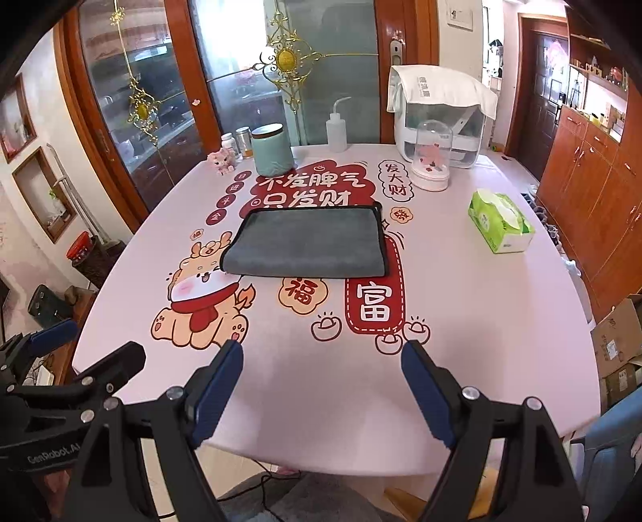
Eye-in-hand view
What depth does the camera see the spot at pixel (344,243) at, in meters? Around 0.44 meters.
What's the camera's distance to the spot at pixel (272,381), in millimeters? Estimated at 312 millimeters.
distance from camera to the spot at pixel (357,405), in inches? Roughly 11 inches.
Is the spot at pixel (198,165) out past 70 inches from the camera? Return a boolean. false
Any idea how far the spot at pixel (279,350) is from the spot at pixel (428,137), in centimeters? It's about 55 centimeters.
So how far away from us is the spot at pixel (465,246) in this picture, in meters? The camera is 0.42 meters from the spot at pixel (465,246).
